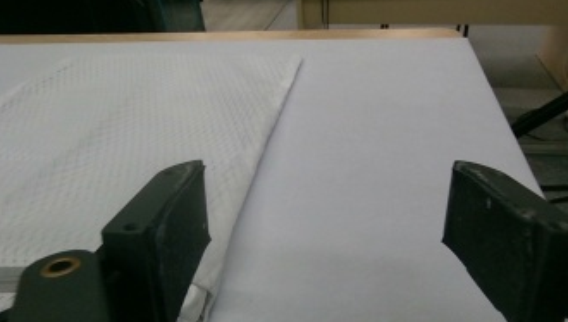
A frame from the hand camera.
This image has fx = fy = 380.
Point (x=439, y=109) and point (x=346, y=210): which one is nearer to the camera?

point (x=346, y=210)

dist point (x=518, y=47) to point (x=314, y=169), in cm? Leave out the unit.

179.3

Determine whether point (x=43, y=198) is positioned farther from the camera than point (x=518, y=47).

Nope.

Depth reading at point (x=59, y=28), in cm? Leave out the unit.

100.6

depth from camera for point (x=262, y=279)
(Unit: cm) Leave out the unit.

18.2

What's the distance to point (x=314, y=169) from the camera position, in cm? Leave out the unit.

24.4

